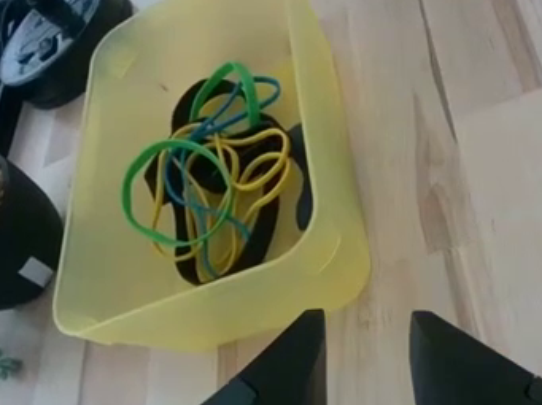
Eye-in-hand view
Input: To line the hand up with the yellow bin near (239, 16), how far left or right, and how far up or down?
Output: 58 mm left / 77 mm up.
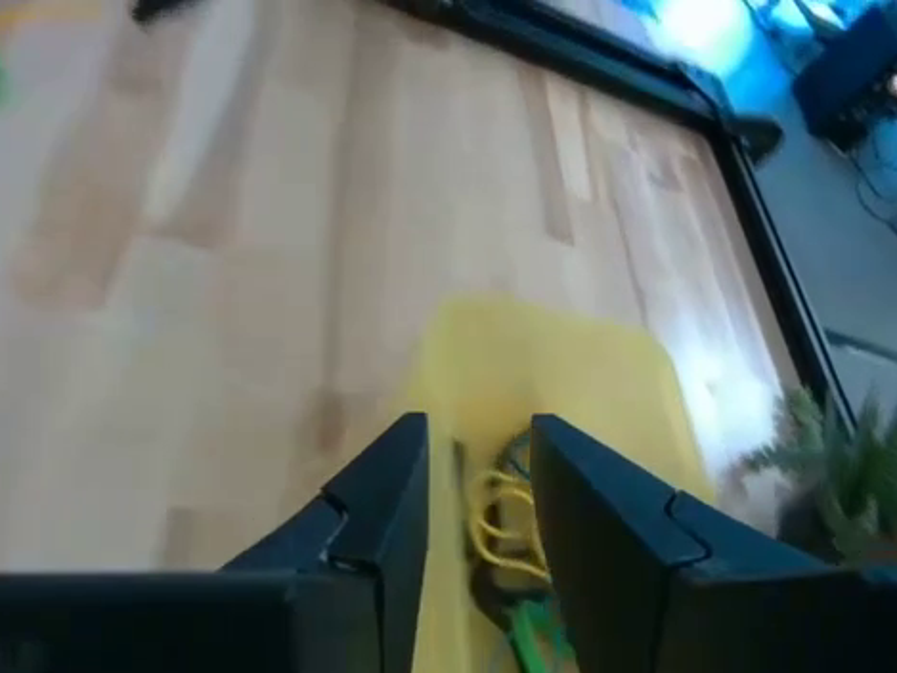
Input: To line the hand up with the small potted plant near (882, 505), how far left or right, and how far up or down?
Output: 190 mm right / 111 mm down.
